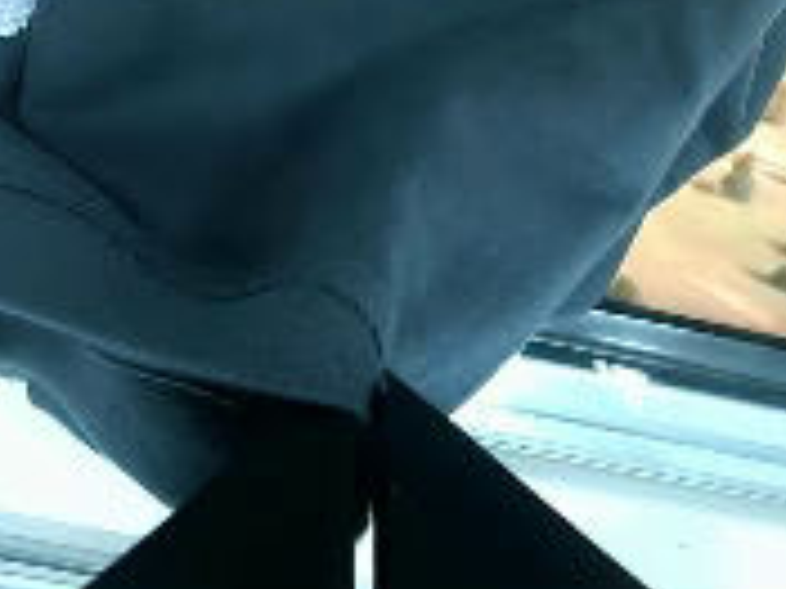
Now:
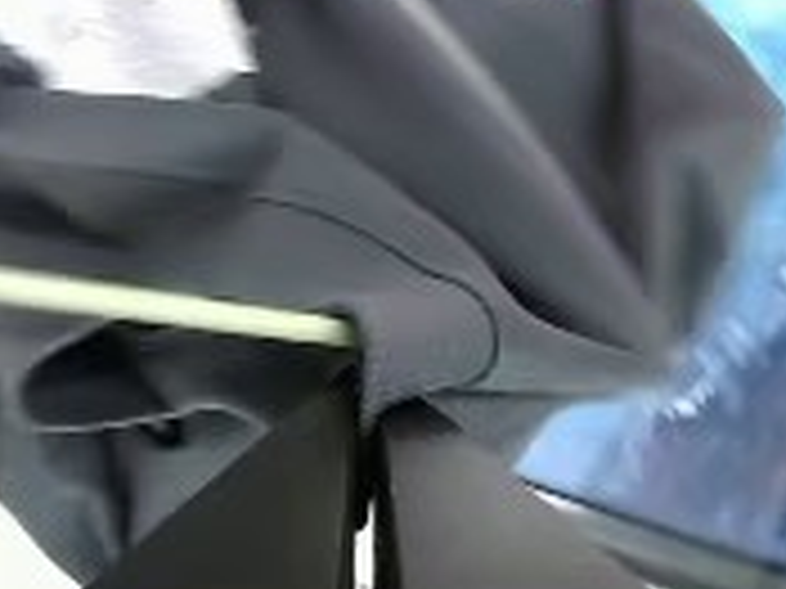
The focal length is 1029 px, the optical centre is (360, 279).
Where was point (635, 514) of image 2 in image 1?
out of view
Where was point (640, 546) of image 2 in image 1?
out of view
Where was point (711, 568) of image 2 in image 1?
out of view
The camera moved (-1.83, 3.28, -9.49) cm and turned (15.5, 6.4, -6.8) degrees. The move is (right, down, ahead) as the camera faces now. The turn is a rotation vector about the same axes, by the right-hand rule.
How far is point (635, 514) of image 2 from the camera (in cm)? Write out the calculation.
Match in image 1: out of view, so can't triangulate
Depth by eye: about 44.7 cm
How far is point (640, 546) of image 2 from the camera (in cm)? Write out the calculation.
Match in image 1: out of view, so can't triangulate
Depth by eye: about 44.9 cm
